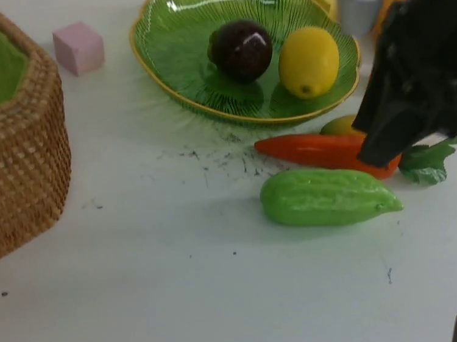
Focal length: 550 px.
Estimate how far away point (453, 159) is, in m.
0.584
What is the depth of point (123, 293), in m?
0.427
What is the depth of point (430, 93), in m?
0.351
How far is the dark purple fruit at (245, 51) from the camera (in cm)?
55.0
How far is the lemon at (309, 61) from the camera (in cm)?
57.3
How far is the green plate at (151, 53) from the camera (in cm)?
58.2
